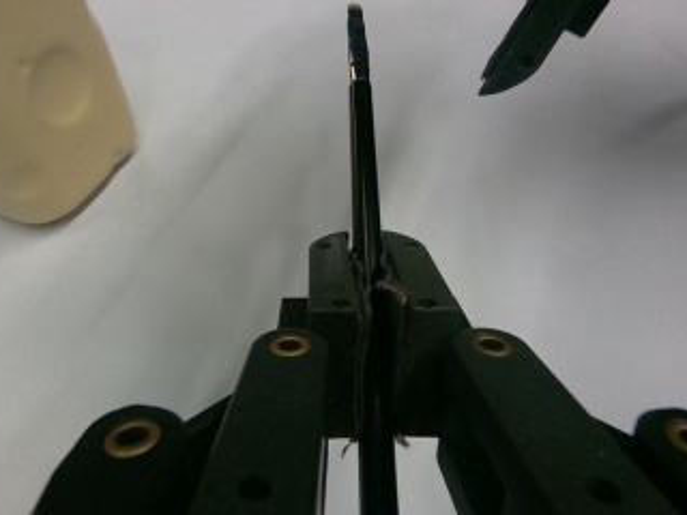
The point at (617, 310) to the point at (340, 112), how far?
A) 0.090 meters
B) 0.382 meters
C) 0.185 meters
C
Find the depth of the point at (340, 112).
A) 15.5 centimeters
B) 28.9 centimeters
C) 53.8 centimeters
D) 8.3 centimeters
B
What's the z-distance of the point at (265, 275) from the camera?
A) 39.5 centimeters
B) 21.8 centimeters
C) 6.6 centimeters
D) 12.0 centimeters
B
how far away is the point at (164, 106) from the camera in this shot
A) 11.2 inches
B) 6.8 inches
A
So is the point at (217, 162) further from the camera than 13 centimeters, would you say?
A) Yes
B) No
A
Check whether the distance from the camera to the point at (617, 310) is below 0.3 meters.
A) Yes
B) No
A
